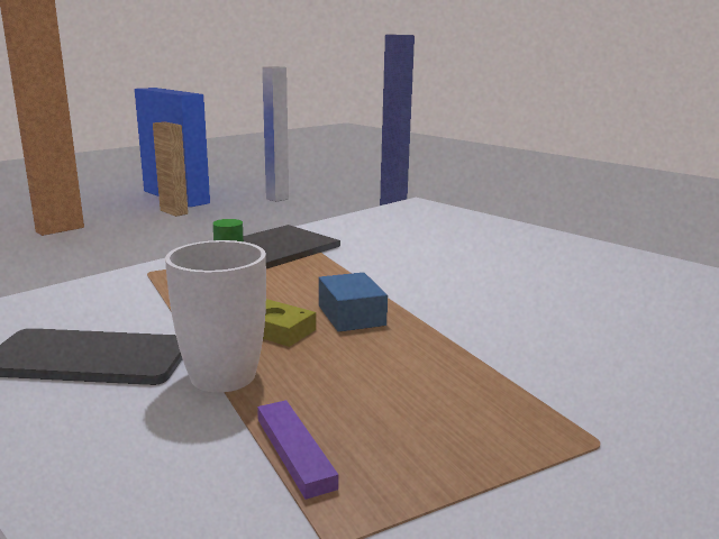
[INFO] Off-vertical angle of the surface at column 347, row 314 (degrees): 0 deg
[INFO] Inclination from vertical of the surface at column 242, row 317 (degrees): 3 deg
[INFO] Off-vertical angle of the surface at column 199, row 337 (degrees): 6 deg
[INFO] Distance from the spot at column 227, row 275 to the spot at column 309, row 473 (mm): 151mm
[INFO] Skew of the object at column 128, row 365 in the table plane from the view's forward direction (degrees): 87 deg
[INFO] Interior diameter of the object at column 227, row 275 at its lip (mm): 68mm
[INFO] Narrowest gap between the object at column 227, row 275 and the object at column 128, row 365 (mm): 15mm
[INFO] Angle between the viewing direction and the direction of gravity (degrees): 70 deg
